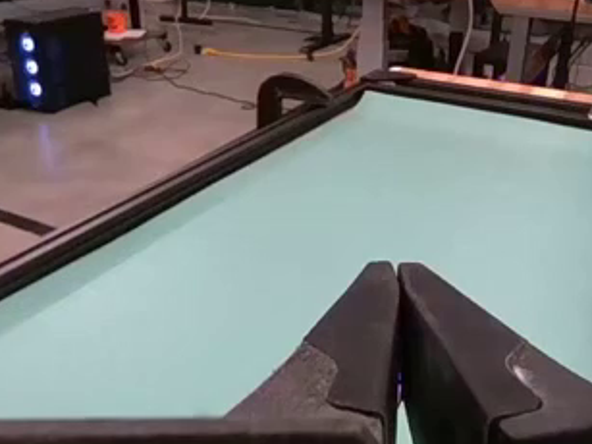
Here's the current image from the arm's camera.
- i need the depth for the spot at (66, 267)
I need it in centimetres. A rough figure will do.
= 46
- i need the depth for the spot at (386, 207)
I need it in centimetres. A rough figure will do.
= 54
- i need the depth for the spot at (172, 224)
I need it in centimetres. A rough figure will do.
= 52
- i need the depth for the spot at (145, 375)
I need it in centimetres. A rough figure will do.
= 36
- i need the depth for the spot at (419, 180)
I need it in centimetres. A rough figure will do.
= 60
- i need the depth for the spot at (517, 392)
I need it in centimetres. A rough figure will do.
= 6
